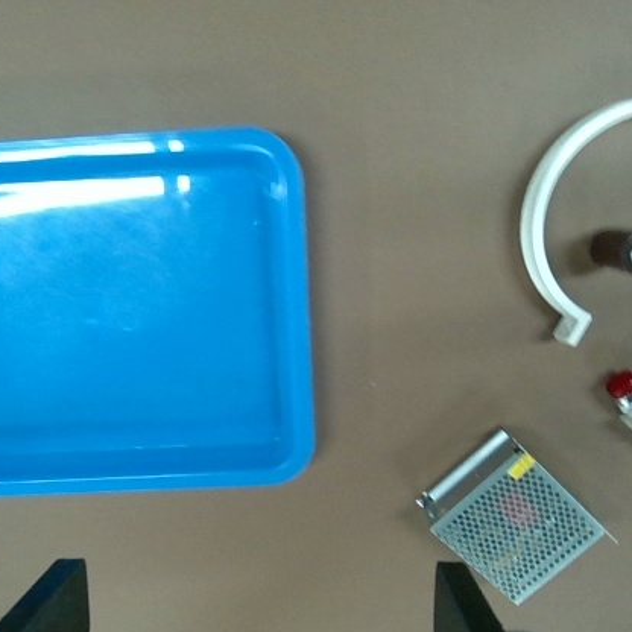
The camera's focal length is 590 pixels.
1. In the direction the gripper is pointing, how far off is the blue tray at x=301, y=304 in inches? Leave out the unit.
10.7
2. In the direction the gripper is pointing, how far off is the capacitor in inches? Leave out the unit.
9.8
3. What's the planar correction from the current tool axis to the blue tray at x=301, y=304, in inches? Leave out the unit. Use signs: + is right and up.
[0.5, 3.4]
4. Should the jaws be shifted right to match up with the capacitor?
yep
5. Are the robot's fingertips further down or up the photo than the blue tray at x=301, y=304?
down
